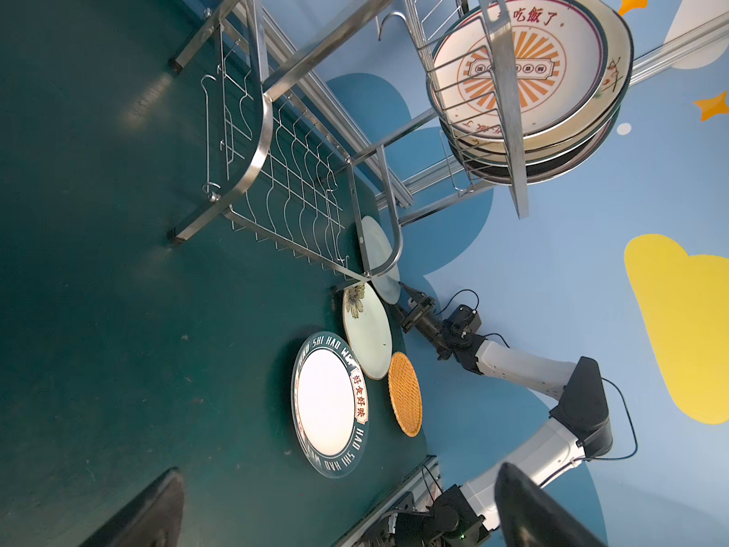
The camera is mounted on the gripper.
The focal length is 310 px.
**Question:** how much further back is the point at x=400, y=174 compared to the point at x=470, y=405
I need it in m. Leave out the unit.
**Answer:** 0.133

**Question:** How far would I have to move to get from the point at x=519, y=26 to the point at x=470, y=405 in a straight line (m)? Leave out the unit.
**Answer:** 0.712

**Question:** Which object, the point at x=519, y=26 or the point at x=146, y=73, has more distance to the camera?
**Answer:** point at x=519, y=26

